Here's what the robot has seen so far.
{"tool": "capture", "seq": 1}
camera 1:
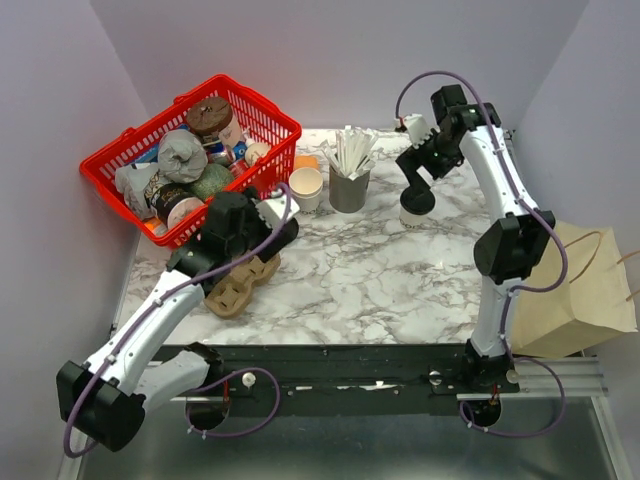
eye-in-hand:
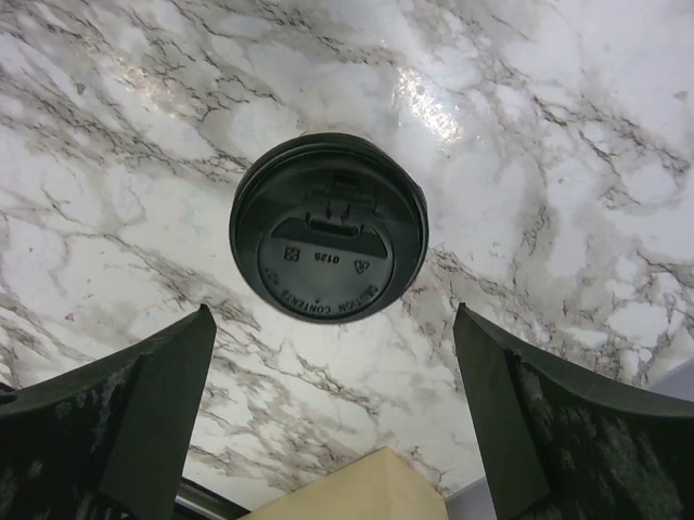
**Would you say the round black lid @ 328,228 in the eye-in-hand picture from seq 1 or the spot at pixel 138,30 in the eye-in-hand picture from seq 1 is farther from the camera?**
The spot at pixel 138,30 in the eye-in-hand picture from seq 1.

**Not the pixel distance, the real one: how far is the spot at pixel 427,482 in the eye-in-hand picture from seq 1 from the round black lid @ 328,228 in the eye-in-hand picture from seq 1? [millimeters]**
384 millimeters.

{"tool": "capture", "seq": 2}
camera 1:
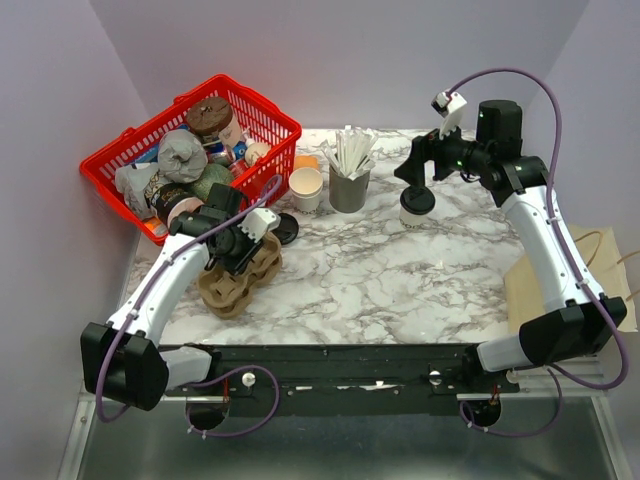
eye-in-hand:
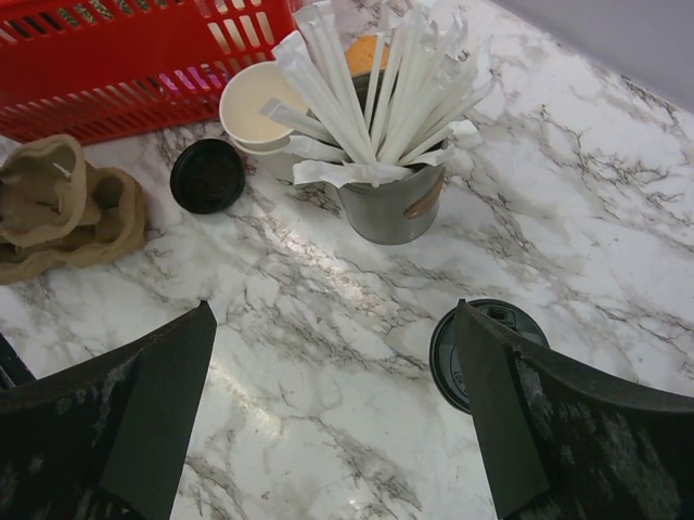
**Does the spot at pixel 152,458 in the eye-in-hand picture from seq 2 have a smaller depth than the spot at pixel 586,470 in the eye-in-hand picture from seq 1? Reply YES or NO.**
NO.

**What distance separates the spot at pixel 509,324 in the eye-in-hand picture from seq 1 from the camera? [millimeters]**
354 millimeters.

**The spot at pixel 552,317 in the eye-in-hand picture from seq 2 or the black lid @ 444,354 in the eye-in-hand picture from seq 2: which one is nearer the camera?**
The black lid @ 444,354 in the eye-in-hand picture from seq 2.

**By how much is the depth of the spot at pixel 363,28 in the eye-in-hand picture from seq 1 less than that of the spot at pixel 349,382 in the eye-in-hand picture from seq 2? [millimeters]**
193 millimeters.

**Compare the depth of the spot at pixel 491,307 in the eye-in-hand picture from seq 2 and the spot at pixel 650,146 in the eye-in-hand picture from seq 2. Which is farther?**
The spot at pixel 650,146 in the eye-in-hand picture from seq 2.

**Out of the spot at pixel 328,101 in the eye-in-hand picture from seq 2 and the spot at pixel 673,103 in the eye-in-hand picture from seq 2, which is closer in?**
The spot at pixel 328,101 in the eye-in-hand picture from seq 2.

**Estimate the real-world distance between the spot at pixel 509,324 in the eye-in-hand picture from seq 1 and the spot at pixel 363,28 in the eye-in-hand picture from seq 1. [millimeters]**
250 millimeters.

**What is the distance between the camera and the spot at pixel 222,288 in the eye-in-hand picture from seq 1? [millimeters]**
332 millimeters.

